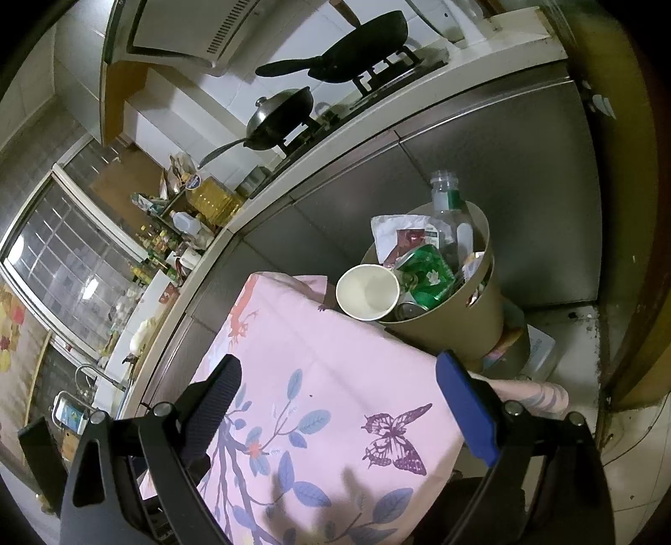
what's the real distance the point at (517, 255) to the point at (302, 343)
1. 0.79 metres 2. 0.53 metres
2
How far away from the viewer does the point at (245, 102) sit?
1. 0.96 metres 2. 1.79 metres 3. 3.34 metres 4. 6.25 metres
1
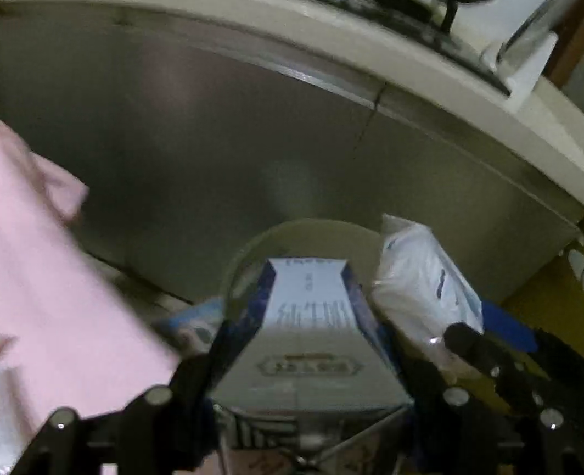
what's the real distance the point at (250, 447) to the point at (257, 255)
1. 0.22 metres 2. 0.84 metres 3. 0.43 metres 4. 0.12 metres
1
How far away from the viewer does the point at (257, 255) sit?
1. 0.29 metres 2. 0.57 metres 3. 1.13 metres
1
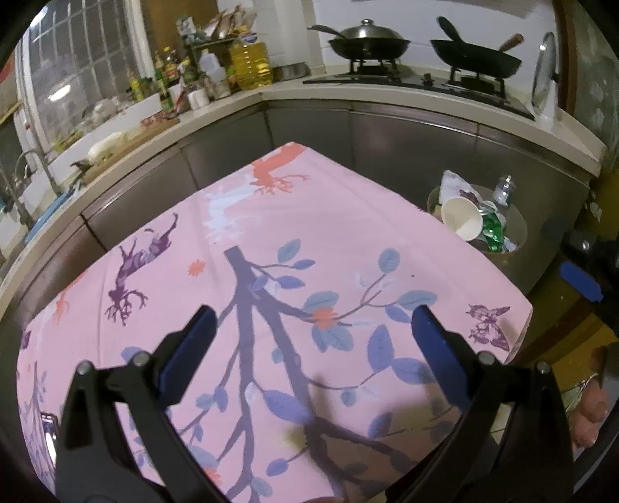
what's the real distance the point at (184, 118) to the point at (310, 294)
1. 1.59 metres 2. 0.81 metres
2
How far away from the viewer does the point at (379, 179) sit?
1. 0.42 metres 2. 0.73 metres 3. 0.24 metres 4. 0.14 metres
2
